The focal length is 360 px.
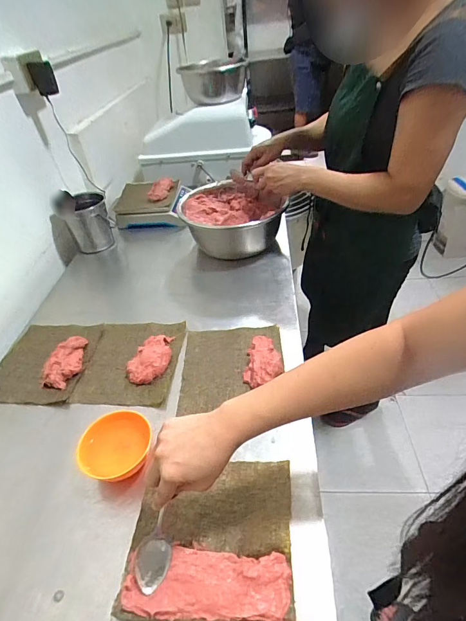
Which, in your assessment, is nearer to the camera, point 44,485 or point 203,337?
point 44,485

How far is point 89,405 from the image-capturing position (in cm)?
62.7

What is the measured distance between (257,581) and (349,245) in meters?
0.87

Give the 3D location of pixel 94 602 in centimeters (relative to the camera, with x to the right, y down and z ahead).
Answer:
(-15.9, 33.6, 41.4)

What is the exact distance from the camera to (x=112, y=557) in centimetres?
45.0

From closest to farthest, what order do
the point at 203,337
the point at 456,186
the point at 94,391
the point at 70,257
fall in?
1. the point at 94,391
2. the point at 203,337
3. the point at 70,257
4. the point at 456,186

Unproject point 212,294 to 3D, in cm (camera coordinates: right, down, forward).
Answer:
(-4.7, -3.7, 84.2)

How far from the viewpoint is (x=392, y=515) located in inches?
46.17

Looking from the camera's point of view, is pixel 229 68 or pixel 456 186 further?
pixel 456 186

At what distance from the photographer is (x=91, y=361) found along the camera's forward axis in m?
0.70

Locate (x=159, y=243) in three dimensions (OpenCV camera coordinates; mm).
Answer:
(-221, -202, 1091)

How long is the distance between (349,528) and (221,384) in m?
0.87

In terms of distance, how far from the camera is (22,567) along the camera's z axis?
1.474 feet

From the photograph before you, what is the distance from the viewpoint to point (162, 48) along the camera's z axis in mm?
2007

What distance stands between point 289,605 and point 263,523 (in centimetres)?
8.3

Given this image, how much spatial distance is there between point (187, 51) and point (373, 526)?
2.57m

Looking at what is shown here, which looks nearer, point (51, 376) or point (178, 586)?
point (178, 586)

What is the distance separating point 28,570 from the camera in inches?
17.58

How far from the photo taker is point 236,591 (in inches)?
15.79

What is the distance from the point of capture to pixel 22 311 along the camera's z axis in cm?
89.5

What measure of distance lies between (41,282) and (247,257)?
0.56 m

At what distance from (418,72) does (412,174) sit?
0.603 ft

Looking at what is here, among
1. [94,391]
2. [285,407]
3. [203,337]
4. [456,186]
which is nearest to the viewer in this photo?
[285,407]
